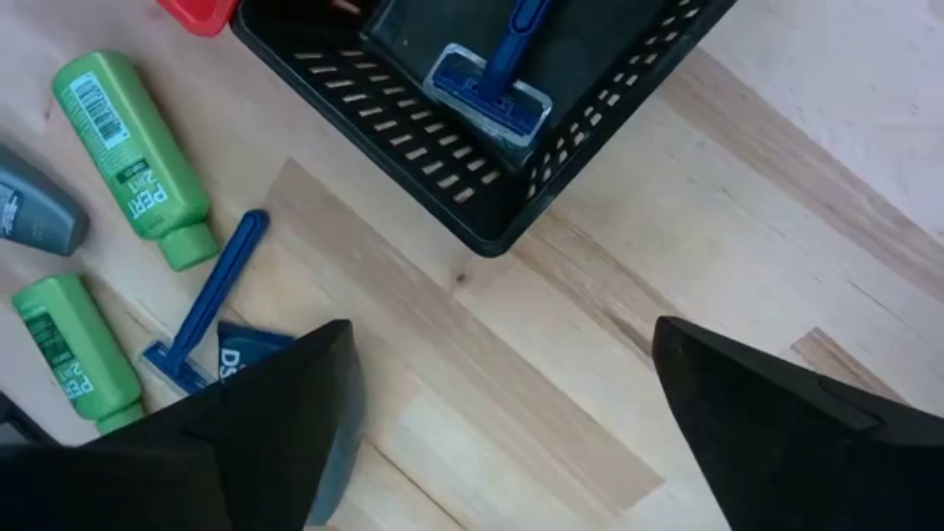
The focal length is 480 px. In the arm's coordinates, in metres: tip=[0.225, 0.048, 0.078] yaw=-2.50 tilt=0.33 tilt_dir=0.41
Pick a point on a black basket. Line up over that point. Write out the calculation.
Black basket: pixel (487, 176)
Where the gripper would land: (568, 251)
Error right in the image: about -0.028 m
Error up in the image: about 0.031 m
Image right, in the arm's axes = (cos(yaw), sin(yaw)) = (cos(-2.50), sin(-2.50)) = (-0.801, -0.598)
Image up, in the arm's axes = (-sin(yaw), cos(yaw)) = (0.598, -0.801)
Move = error right * image right + error up * image up = -0.028 * (-0.801, -0.598) + 0.031 * (0.598, -0.801) = (0.041, -0.008) m
Target = tip + move = (0.225, 0.048) + (0.041, -0.008) = (0.266, 0.040) m
Distance to move = sqrt(0.041^2 + (-0.008)^2) = 0.042 m
Lined up to begin with (within 0.02 m)? 0.042 >= 0.02, so no
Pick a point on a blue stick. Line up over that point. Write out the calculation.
Blue stick: pixel (494, 81)
Where the gripper would land: (568, 251)
Error right in the image: about -0.027 m
Error up in the image: about 0.063 m
Image right, in the arm's axes = (cos(yaw), sin(yaw)) = (cos(-2.50), sin(-2.50)) = (-0.801, -0.598)
Image up, in the arm's axes = (-sin(yaw), cos(yaw)) = (0.598, -0.801)
Move = error right * image right + error up * image up = -0.027 * (-0.801, -0.598) + 0.063 * (0.598, -0.801) = (0.059, -0.034) m
Target = tip + move = (0.225, 0.048) + (0.059, -0.034) = (0.284, 0.014) m
Distance to move = sqrt(0.059^2 + (-0.034)^2) = 0.068 m
Lined up to begin with (within 0.02 m)? 0.068 >= 0.02, so no
